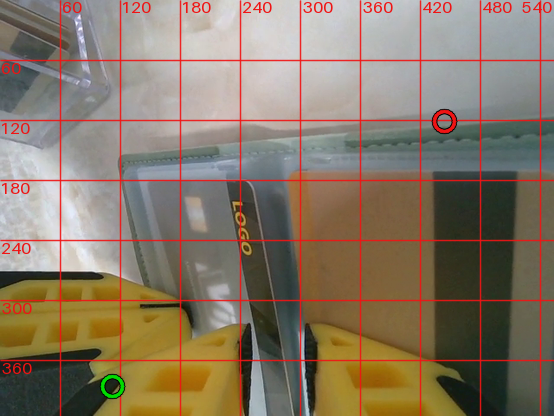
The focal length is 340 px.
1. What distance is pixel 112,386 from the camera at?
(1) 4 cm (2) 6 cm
2
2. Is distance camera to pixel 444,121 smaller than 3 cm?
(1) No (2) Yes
1
